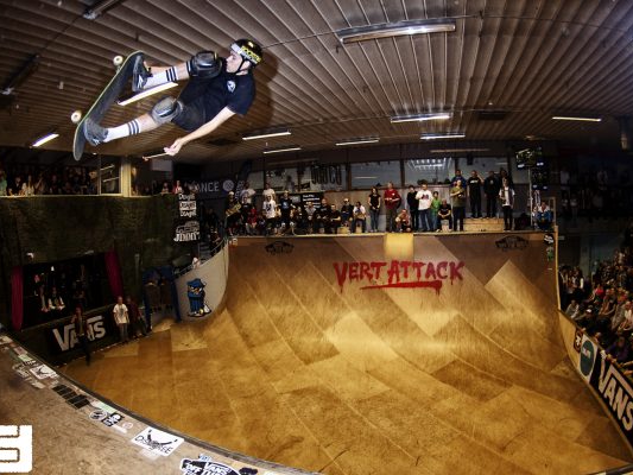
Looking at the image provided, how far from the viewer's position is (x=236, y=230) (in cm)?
1317

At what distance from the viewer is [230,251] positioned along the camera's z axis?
471 inches

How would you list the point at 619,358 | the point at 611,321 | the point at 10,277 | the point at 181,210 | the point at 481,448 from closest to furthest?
the point at 481,448 < the point at 619,358 < the point at 611,321 < the point at 10,277 < the point at 181,210

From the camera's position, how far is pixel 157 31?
5.35m

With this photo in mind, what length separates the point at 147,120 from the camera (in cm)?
332

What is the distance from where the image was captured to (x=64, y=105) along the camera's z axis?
756 cm

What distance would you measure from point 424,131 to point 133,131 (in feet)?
35.7

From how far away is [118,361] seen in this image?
1015 centimetres

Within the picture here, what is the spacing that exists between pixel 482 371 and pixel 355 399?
8.89 feet

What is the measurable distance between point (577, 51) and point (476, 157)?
8.80m

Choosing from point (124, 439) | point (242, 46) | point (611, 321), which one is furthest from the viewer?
point (611, 321)

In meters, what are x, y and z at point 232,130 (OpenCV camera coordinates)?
(-2.36, -3.01, 10.60)

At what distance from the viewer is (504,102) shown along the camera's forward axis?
919 centimetres

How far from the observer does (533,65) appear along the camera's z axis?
22.8 feet

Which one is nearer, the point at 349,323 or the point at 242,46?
the point at 242,46

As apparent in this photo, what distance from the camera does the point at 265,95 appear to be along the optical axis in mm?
8265

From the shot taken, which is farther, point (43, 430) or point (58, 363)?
point (58, 363)

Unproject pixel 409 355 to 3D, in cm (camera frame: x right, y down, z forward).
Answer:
(204, 260, 819)

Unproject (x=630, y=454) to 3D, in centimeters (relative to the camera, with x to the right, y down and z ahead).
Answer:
(440, 304, 513)

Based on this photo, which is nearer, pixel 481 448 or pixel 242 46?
pixel 242 46

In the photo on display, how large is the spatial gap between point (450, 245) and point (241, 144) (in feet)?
26.8

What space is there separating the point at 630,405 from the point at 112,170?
48.2ft

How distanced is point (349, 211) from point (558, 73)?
7.42 m
